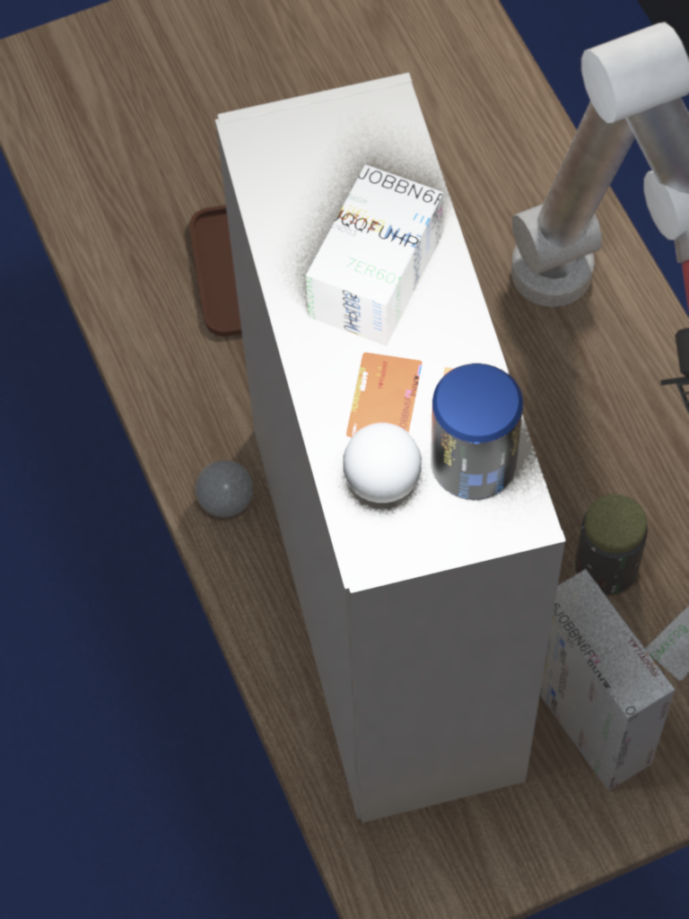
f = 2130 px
What is the distance between the camera and the jar seen at [612, 542]?
Answer: Roughly 2.33 meters.
Depth check: which is nearer the camera, the can seen at [475, 430] or the spot at [647, 408]?
Answer: The can seen at [475, 430].
I need the actual distance from the jar seen at [612, 542] to the box seen at [375, 255], not the on-screen one.
Answer: Roughly 0.62 meters.
Under 3 meters from the camera, the box seen at [375, 255]? Answer yes or no.
Answer: Yes.
Report the depth value at the spot at [533, 669].
Answer: Roughly 2.03 meters.
What distance is the spot at [274, 494] from the camera at?
Answer: Roughly 2.43 meters.
How far is the spot at [404, 810] from where the picture was taken?
Answer: Roughly 2.32 meters.
For this image, determine the depth of the spot at [361, 178].
Answer: Roughly 1.87 meters.
